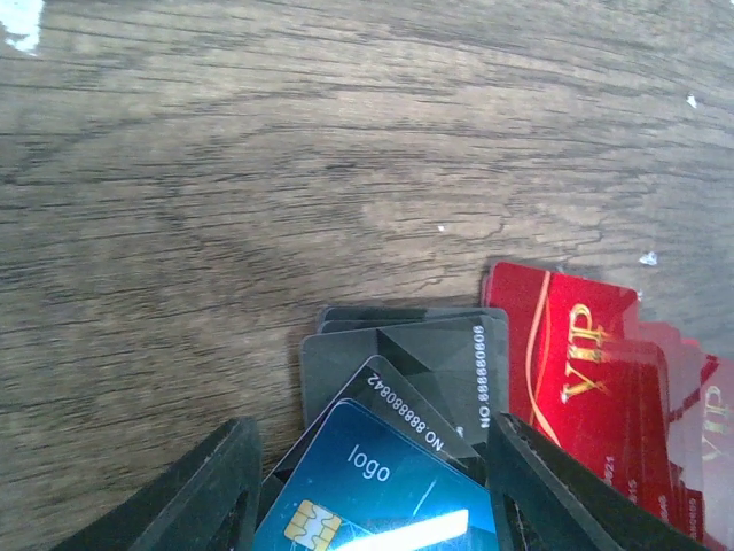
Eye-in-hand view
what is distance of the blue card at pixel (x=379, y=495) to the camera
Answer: 10.4 centimeters
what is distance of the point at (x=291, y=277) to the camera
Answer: 10.5 centimeters
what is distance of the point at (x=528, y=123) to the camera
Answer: 14.2 centimeters
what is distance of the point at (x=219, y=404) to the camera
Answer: 9.6 centimeters
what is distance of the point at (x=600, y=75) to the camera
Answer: 16.0 centimeters
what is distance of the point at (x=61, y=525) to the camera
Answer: 8.3 centimeters
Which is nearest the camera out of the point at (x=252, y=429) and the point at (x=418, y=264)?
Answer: the point at (x=252, y=429)
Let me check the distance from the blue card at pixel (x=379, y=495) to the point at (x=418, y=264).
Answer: 5.8 centimeters
